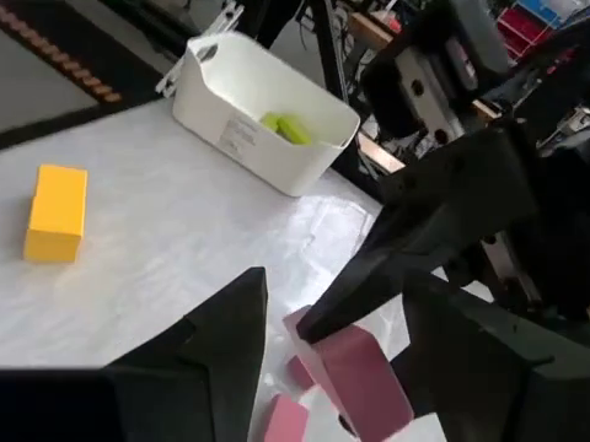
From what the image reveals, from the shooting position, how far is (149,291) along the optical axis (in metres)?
0.280

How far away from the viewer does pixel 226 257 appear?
34.1 centimetres

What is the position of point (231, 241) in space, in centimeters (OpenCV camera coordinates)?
(-5.7, 1.8, 35.8)

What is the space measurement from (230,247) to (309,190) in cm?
15.0

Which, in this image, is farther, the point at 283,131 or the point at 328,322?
the point at 283,131

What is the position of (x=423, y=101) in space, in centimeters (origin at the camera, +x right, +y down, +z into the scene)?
(4.9, -4.6, 15.2)

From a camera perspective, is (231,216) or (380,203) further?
(380,203)

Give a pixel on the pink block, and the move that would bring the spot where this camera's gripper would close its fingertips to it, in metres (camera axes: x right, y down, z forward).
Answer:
[361, 371], offset (0.008, 0.021, -0.004)

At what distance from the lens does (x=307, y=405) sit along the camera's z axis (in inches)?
11.08

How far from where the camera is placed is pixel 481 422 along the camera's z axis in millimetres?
69

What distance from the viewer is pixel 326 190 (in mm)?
512

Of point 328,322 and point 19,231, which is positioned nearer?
point 328,322

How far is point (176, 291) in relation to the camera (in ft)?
0.955

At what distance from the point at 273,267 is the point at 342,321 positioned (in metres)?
0.249

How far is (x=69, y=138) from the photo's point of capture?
0.341m

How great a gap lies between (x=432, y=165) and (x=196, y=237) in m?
0.242

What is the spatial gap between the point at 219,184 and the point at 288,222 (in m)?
0.081

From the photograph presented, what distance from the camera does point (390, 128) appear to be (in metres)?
0.167
